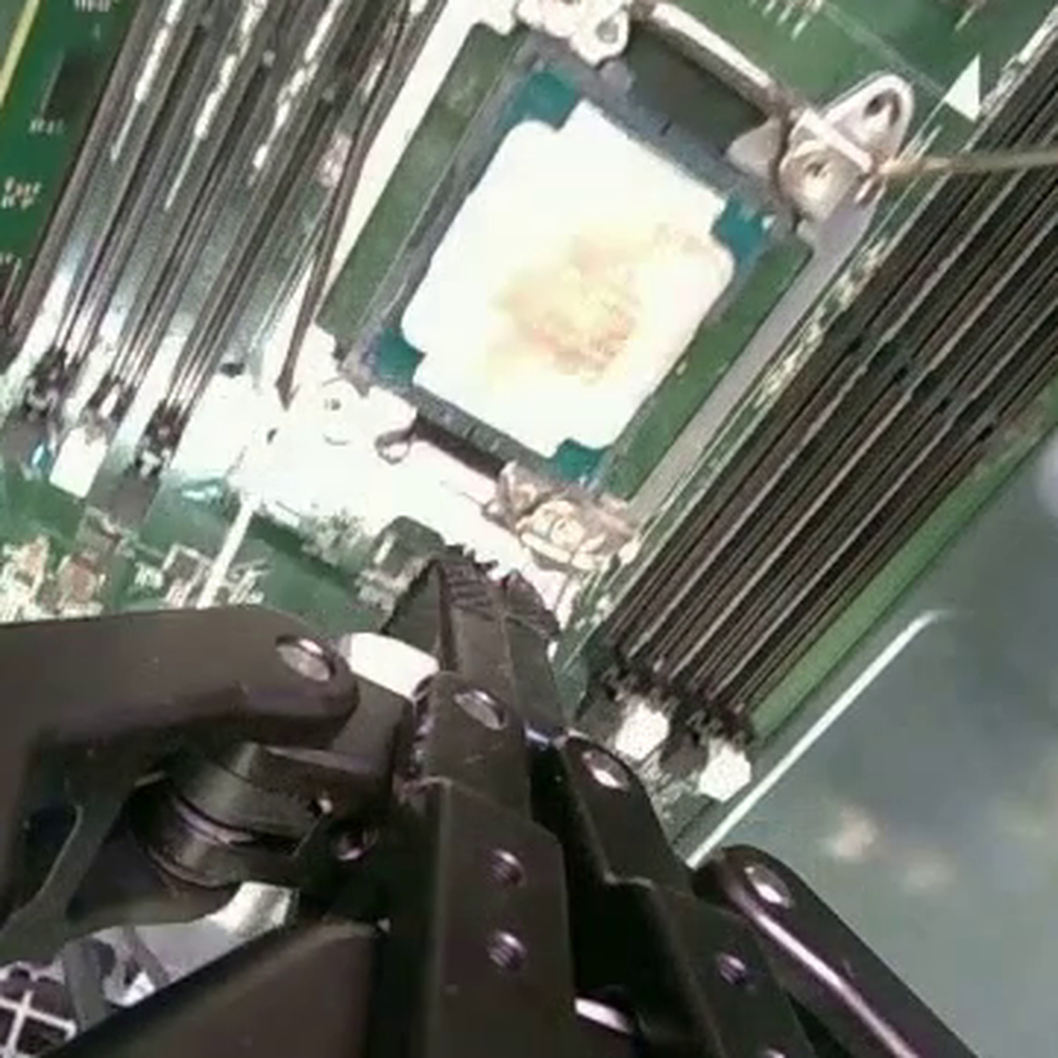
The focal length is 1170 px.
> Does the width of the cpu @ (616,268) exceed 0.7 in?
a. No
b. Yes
b.
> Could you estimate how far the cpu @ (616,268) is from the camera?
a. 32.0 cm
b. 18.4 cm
b.
